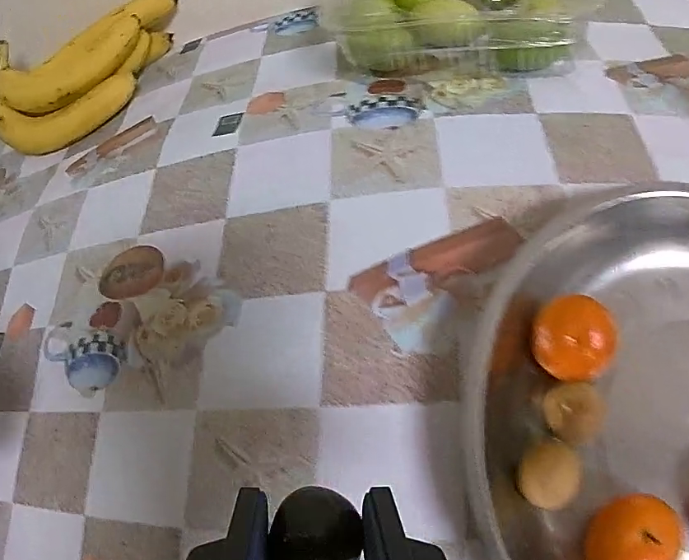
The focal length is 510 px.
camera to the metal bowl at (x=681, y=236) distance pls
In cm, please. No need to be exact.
~22 centimeters.

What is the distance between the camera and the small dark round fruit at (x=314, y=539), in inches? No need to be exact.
~4 inches.

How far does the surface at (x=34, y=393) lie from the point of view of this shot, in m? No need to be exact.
~0.28 meters.

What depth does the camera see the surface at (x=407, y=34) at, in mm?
~314 millimeters.

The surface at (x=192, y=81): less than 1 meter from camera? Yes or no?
Yes.

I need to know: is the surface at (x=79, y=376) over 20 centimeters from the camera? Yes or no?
Yes.

